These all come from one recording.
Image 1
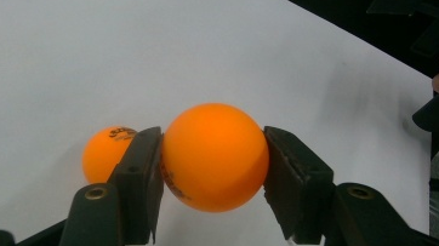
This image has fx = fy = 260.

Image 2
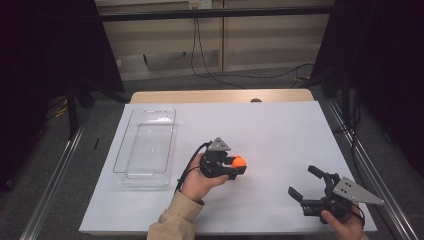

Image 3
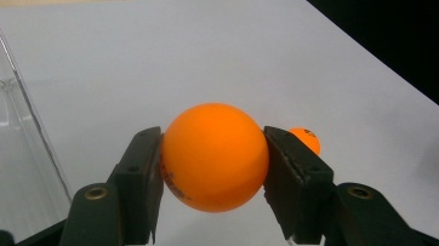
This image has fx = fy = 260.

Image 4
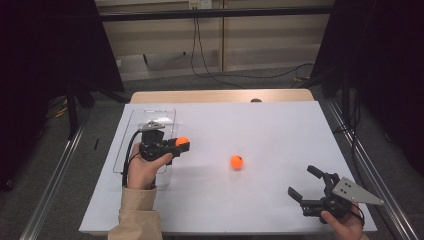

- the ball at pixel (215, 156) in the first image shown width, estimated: 3 cm
